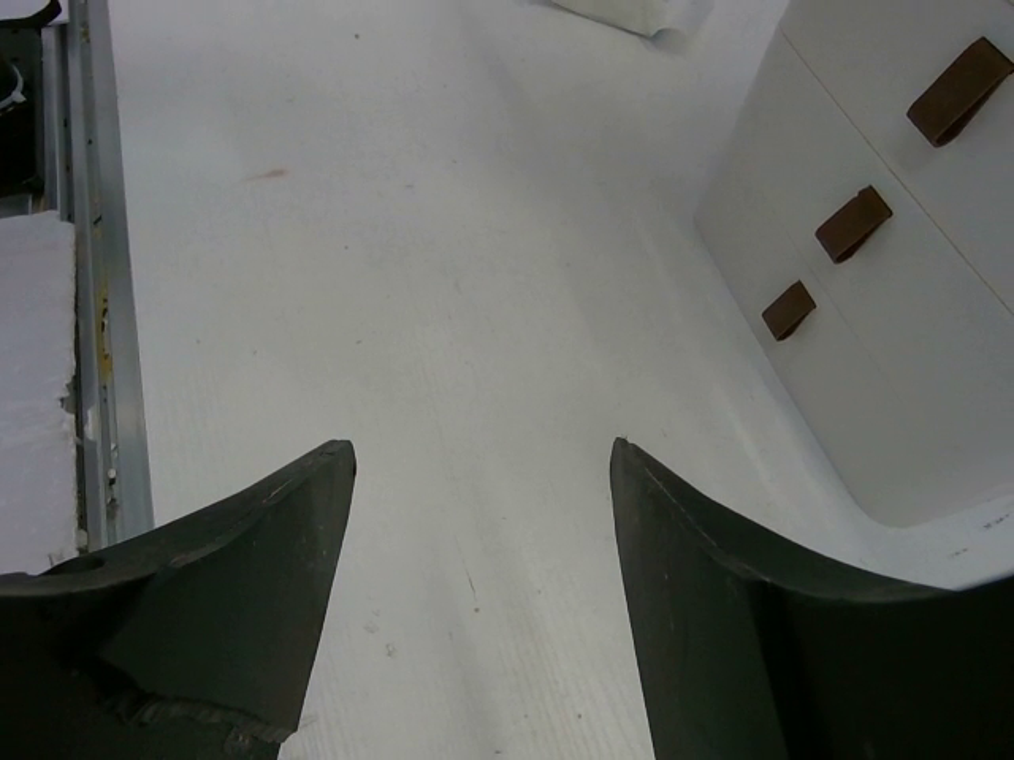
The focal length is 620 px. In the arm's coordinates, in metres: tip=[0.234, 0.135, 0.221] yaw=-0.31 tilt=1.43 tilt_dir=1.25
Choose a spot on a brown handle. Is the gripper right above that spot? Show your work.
Brown handle: at (953, 102)
Spot straight below the gripper: (459, 621)
Offset right in the image ≈ 0.185 m
Offset up in the image ≈ 0.167 m
Image right, in the arm's axes = (cos(yaw), sin(yaw)) = (cos(-0.31), sin(-0.31)) = (0.952, -0.305)
Image up, in the arm's axes = (-sin(yaw), cos(yaw)) = (0.305, 0.952)
Move = offset right × image right + offset up × image up = 0.185 × (0.952, -0.305) + 0.167 × (0.305, 0.952) = (0.227, 0.103) m
New position = tip + move = (0.234, 0.135) + (0.227, 0.103) = (0.461, 0.238) m
Distance to move = √(0.227² + 0.103²) = 0.249 m
Lined up (within 0.02 m)? 0.249 ≥ 0.02, so no
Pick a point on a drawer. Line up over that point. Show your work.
Drawer: at (875, 51)
Spot straight below the gripper: (459, 621)
Offset right in the image ≈ 0.173 m
Offset up in the image ≈ 0.216 m
Image right, in the arm's axes = (cos(yaw), sin(yaw)) = (cos(-0.31), sin(-0.31)) = (0.952, -0.305)
Image up, in the arm's axes = (-sin(yaw), cos(yaw)) = (0.305, 0.952)
Move = offset right × image right + offset up × image up = 0.173 × (0.952, -0.305) + 0.216 × (0.305, 0.952) = (0.231, 0.153) m
New position = tip + move = (0.234, 0.135) + (0.231, 0.153) = (0.465, 0.288) m
Distance to move = √(0.231² + 0.153²) = 0.277 m
Already lined up (within 0.02 m)? 0.277 ≥ 0.02, so no
